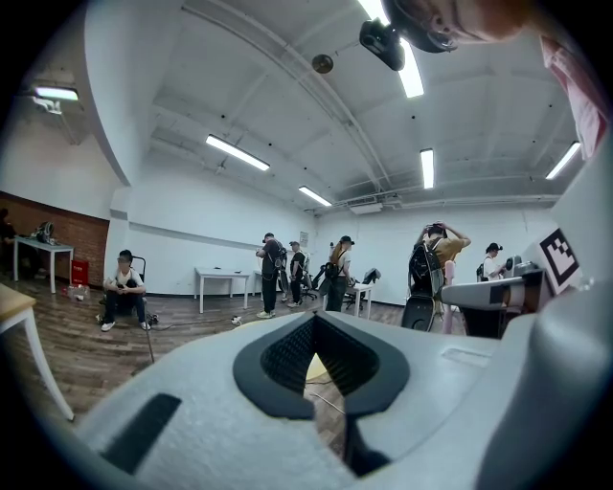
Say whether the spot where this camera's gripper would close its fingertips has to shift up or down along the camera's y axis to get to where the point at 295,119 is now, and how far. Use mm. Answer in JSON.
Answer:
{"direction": "up", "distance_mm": 2133}

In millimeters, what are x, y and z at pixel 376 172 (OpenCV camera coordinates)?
(1698, -1777, 3192)

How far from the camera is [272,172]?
3.429m

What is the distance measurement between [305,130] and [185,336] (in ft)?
11.921

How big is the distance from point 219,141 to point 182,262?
8.367ft

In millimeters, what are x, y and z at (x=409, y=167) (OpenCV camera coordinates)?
(2404, -1819, 2807)

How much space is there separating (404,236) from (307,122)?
3651mm

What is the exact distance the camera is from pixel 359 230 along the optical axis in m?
4.506

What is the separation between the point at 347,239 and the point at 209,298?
10.731ft

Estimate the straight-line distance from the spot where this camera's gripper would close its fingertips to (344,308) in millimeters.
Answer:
3653

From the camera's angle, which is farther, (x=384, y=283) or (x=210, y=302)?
(x=384, y=283)

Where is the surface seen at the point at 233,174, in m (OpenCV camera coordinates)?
(-1.834, -1.699, 3.107)

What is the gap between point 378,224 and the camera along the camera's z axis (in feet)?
13.603

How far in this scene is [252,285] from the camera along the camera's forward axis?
3780mm

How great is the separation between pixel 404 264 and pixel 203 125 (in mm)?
5438

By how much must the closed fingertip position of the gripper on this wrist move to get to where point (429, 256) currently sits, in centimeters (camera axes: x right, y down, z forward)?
(100.6, 4.7, 89.5)

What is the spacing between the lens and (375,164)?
114.27 inches

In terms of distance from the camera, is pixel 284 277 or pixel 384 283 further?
pixel 384 283

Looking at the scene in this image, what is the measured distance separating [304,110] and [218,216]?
2.860 m

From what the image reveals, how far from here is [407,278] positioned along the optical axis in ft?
11.113

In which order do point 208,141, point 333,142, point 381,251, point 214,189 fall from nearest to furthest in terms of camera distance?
point 208,141, point 333,142, point 214,189, point 381,251

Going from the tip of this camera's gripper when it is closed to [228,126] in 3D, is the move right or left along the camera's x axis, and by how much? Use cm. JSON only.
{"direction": "left", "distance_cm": 143.3}

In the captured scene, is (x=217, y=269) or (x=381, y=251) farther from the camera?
(x=381, y=251)

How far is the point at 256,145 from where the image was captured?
2524 mm

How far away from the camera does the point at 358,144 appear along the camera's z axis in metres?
2.390

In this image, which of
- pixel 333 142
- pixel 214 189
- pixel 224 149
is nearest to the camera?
pixel 224 149

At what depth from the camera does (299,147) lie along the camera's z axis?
103.47 inches
